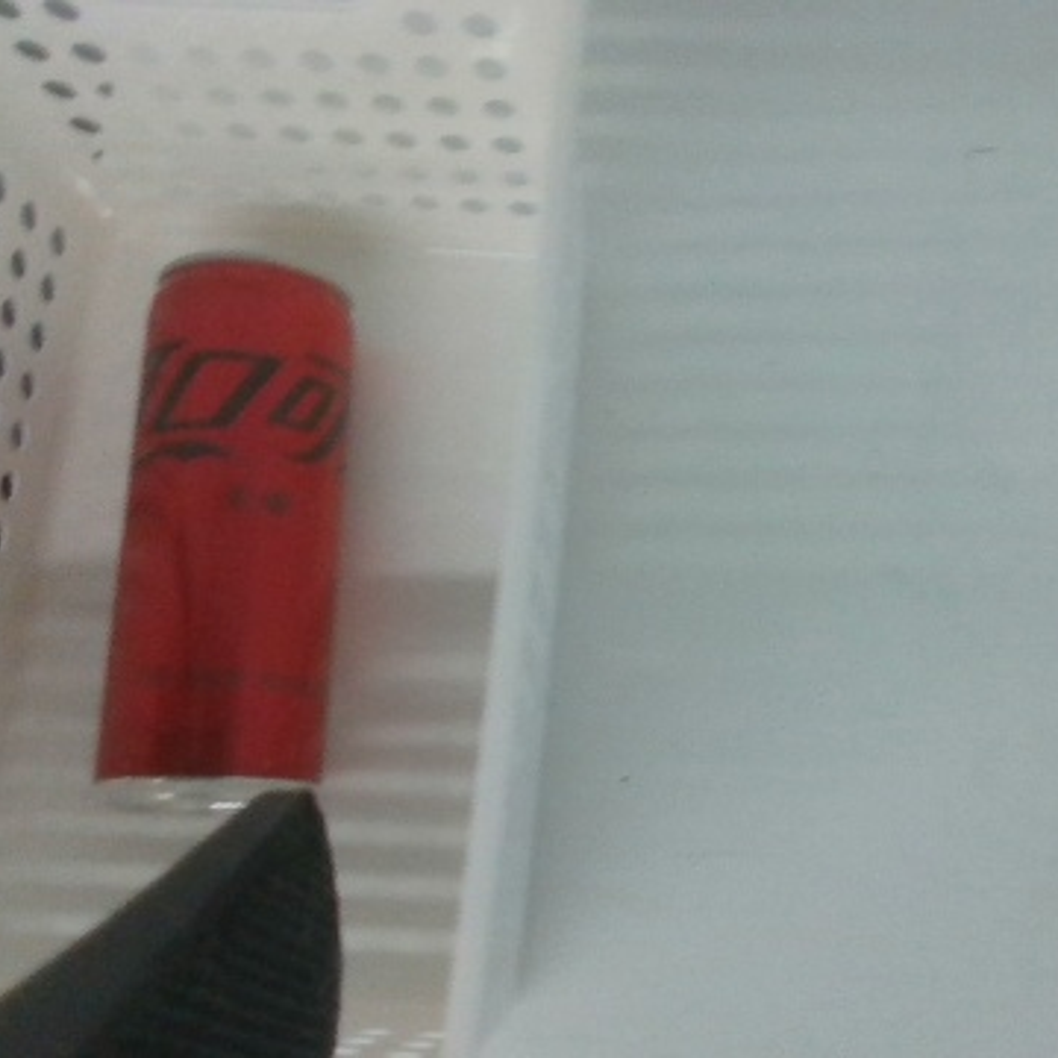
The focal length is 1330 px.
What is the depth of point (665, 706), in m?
0.394
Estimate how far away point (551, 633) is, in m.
0.393
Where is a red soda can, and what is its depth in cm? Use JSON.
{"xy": [221, 530], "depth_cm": 33.3}
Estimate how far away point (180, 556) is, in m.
0.331
